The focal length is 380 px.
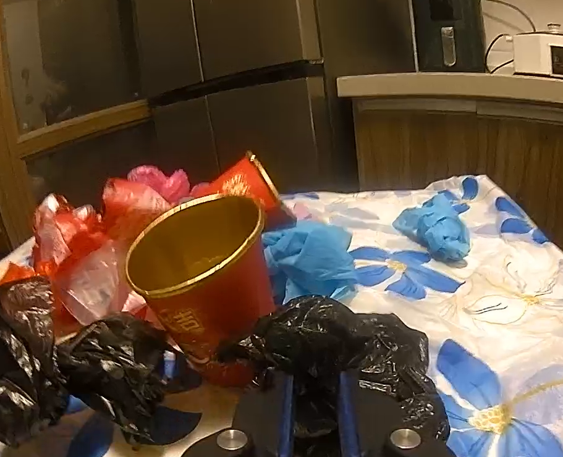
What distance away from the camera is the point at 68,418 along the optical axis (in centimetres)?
17.6

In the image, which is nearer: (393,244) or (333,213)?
(393,244)

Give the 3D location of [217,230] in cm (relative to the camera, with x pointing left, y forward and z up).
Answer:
(3.4, 20.3, -0.1)

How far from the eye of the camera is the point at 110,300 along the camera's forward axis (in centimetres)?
20.4

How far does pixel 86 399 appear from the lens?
143 millimetres

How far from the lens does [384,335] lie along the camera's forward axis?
0.123 metres

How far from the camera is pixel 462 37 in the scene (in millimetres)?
934

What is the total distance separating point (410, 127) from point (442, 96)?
116 mm

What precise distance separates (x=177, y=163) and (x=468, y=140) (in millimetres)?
921

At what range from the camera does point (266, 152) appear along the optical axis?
3.260ft

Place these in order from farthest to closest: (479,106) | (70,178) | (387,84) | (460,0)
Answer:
1. (70,178)
2. (460,0)
3. (387,84)
4. (479,106)

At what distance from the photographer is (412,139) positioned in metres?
0.864

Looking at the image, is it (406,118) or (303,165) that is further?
(303,165)

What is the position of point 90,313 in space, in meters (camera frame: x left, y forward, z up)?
(0.111, 0.198, -0.046)

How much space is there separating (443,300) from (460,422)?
0.336 feet

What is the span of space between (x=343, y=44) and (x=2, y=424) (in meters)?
1.021

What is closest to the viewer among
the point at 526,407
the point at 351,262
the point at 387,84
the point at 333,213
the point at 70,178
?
the point at 526,407

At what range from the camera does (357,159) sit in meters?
1.022

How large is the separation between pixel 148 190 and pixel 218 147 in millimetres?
916

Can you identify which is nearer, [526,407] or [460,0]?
[526,407]

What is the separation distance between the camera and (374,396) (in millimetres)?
92

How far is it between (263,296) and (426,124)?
2.578ft

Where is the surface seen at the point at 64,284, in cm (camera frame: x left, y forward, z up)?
(12.6, 19.4, -2.8)
